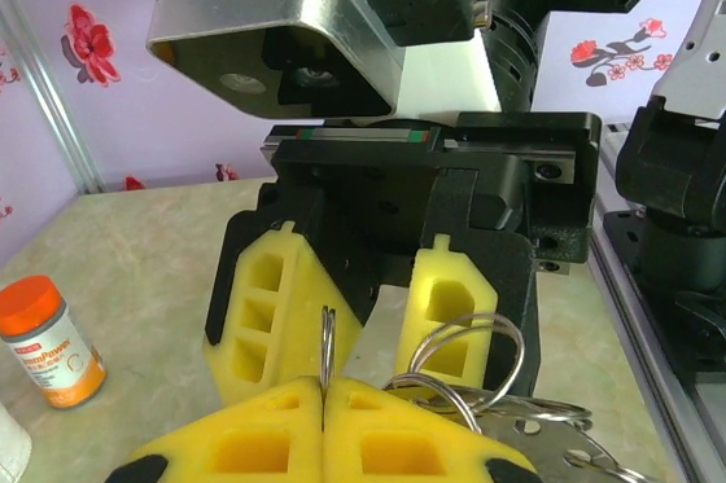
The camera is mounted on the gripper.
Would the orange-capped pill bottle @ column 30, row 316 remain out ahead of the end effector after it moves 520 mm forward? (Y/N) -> N
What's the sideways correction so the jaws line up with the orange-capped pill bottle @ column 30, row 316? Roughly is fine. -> Left: 224 mm
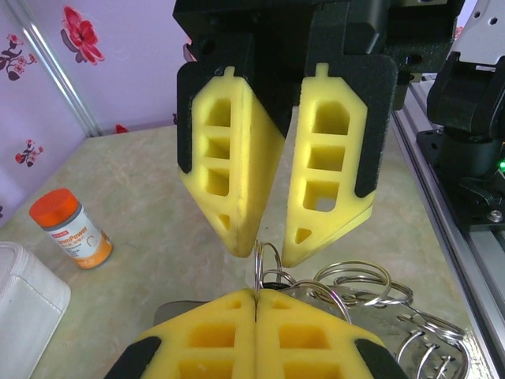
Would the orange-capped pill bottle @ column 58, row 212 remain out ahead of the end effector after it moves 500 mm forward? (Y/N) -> N
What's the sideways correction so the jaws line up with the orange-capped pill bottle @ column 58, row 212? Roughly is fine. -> Left: 239 mm
